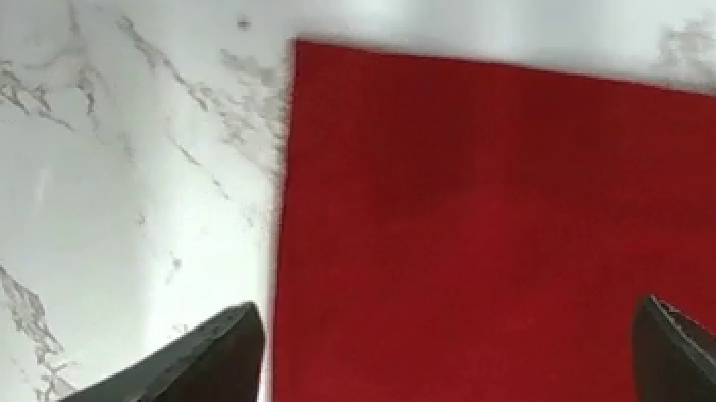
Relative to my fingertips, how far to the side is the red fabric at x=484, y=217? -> Looks like 1.0 cm right.
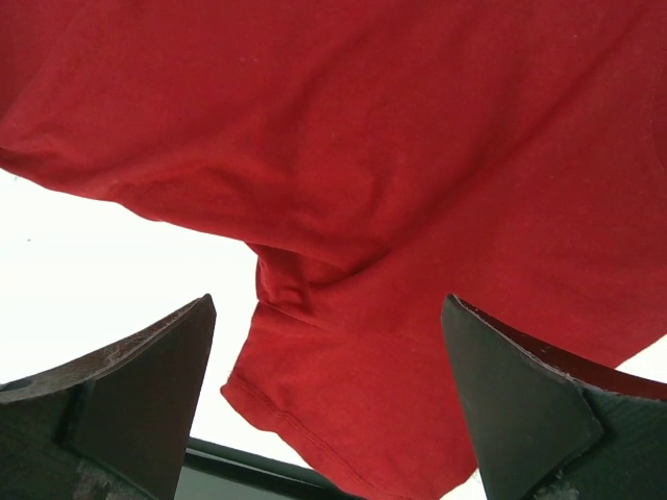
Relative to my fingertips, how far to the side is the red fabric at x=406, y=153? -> Looks like 5.0 cm right.
